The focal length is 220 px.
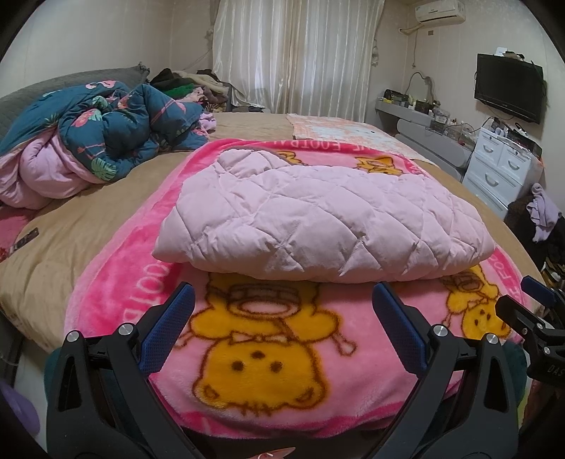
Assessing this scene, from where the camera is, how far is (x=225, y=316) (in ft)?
0.836

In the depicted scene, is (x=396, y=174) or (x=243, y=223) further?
(x=396, y=174)

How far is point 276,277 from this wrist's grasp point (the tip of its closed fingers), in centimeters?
13.5

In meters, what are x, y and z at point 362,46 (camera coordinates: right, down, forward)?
(1.085, -2.396, 2.041)

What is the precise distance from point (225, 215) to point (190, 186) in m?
0.080

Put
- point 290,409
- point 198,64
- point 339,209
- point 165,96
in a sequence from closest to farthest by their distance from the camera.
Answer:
point 290,409, point 339,209, point 165,96, point 198,64

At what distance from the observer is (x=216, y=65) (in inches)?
85.08

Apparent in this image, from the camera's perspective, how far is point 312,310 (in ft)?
0.881

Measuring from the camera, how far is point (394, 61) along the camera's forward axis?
2169mm

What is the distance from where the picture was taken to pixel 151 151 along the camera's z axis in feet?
2.487

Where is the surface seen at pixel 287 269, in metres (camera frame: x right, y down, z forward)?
(0.007, 0.053, 0.253)

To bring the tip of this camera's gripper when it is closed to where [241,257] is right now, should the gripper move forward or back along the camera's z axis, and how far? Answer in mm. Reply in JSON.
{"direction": "forward", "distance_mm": 113}

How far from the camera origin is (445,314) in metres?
0.250

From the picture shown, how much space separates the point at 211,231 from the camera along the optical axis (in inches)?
9.88

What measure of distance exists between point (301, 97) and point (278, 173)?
2692 mm

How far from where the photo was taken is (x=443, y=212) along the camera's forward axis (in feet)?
1.034

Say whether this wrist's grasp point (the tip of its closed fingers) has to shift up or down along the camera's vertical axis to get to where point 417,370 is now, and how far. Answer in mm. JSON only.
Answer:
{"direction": "down", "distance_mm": 21}

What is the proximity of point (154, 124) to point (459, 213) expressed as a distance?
1048 mm

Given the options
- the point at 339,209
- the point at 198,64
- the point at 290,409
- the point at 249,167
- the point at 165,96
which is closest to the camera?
the point at 290,409

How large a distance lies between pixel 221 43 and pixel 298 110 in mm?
1425

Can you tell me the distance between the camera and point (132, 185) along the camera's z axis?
581 millimetres

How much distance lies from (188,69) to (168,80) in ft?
2.750

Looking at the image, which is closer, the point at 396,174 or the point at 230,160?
the point at 230,160

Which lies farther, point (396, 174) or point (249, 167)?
point (396, 174)

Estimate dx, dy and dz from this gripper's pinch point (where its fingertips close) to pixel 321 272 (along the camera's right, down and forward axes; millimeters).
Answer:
(48, 23, 128)

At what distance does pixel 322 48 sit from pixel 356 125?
1.600 metres

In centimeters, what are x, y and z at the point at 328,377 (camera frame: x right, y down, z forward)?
(5.3, 17.6, 20.0)
